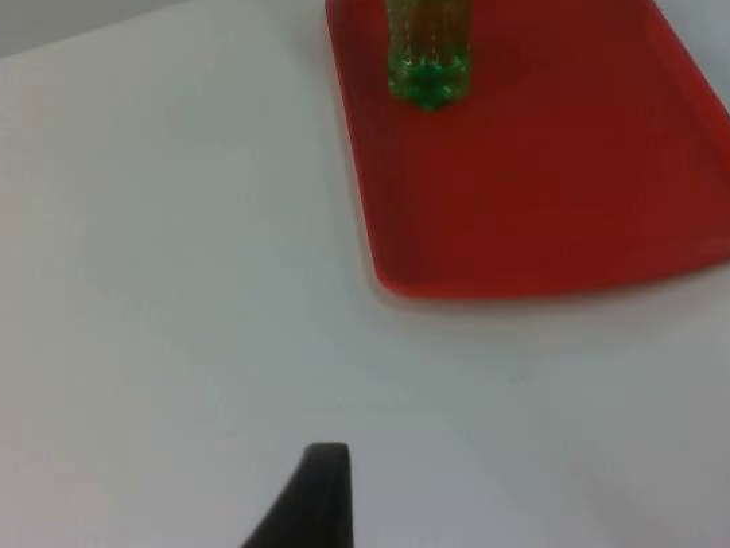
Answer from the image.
- what is distance between the surface at (x=521, y=182) and the surface at (x=232, y=443)
In m, please. Number only.
= 0.258
- When you look at this picture and think about how far things are from the camera, which would you say is nearer, the surface at (x=85, y=287) or the surface at (x=232, y=443)?
= surface at (x=232, y=443)
- how far between the surface at (x=581, y=374) and the surface at (x=559, y=85)
In m, please. Number only.
= 0.255
- At what distance from the camera does the surface at (x=387, y=260) appear? In m, please. Number only.
= 0.511
- the surface at (x=521, y=182) vs the surface at (x=581, y=374), which is further away
= surface at (x=521, y=182)
- For this photo, is the surface at (x=325, y=261) or the surface at (x=559, y=85) closer to the camera?
= surface at (x=325, y=261)
- Please compute the straight-line distance between the surface at (x=325, y=261) and the surface at (x=387, y=260). In m, please. Number only.
= 0.042
